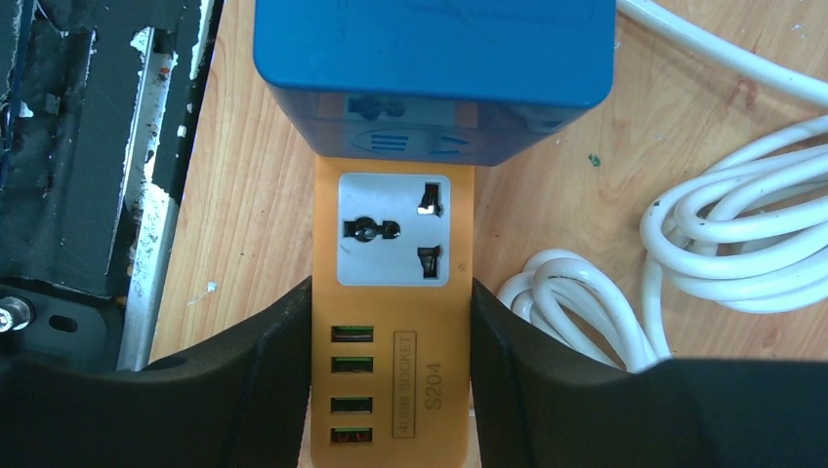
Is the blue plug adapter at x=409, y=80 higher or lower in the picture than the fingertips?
higher

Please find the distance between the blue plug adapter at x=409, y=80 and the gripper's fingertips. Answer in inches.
3.7 in

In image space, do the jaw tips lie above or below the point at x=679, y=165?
below

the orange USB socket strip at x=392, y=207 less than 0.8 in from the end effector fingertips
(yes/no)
no

